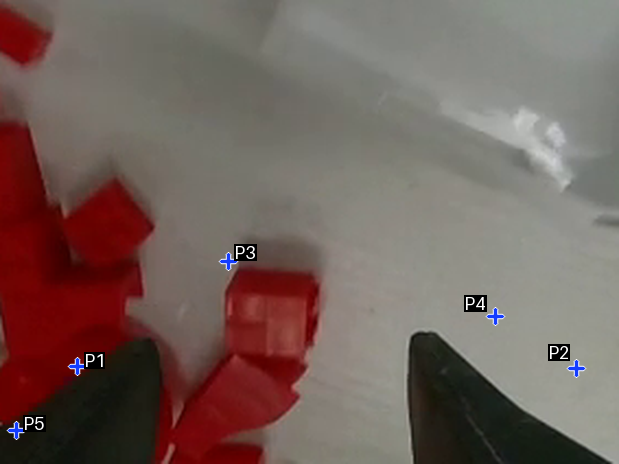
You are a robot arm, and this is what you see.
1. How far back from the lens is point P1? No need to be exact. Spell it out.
Twenty-two centimetres.
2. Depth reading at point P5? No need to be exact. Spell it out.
Ten centimetres.
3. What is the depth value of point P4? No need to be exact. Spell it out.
Twenty-one centimetres.
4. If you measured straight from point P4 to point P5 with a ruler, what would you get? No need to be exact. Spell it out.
Thirteen centimetres.
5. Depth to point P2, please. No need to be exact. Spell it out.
Twenty-one centimetres.
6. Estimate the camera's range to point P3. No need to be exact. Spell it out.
Twenty-one centimetres.
